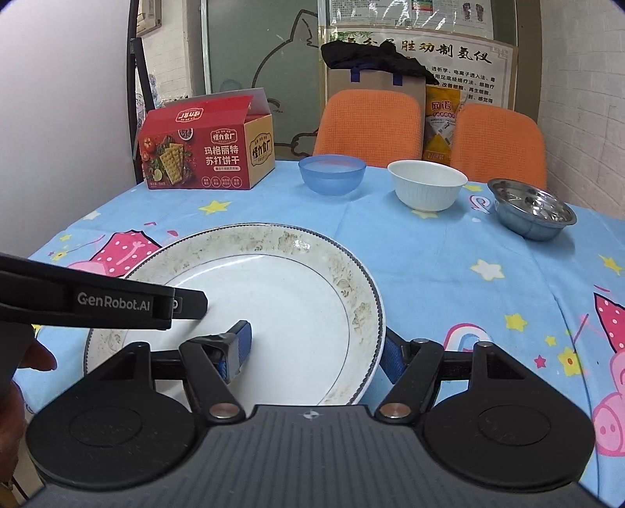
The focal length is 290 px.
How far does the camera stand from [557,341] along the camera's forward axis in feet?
0.572

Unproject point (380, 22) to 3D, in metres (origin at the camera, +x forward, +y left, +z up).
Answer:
(1.029, -0.319, 1.092)

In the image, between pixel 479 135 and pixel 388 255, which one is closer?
pixel 388 255

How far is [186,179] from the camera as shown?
18.56 inches

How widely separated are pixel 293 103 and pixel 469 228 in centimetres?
137.8

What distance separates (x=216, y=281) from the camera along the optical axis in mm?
186

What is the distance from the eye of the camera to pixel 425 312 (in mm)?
222

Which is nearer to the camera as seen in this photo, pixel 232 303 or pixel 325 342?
pixel 325 342

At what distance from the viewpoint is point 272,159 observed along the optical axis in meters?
0.537

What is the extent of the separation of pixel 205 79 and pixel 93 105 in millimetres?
1211

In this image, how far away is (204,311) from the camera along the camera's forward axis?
16.5cm

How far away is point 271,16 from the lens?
3.838 feet

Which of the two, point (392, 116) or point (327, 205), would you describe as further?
point (392, 116)

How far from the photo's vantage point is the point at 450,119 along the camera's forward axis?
3.588 feet

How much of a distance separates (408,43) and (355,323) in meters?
1.426

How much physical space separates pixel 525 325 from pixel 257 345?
0.715ft

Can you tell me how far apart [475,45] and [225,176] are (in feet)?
4.280

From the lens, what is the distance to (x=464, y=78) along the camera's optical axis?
1043 millimetres

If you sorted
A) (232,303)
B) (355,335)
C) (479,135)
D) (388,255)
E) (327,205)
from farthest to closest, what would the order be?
(479,135) → (327,205) → (388,255) → (232,303) → (355,335)

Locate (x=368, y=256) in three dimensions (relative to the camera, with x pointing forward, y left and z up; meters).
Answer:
(0.292, -0.056, -0.002)

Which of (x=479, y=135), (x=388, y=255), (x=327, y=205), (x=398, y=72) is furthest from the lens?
(x=398, y=72)

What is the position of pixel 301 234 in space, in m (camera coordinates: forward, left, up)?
(0.189, 0.007, 0.013)

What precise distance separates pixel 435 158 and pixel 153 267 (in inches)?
49.21
